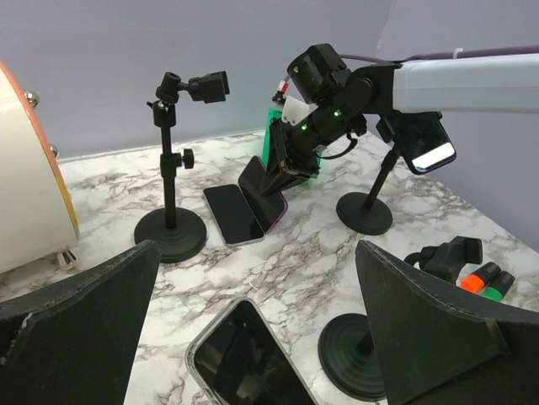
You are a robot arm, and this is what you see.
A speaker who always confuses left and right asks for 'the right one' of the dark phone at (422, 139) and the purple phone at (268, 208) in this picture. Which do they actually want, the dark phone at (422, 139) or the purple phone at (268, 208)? The purple phone
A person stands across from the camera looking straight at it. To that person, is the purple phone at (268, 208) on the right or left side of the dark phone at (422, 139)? Right
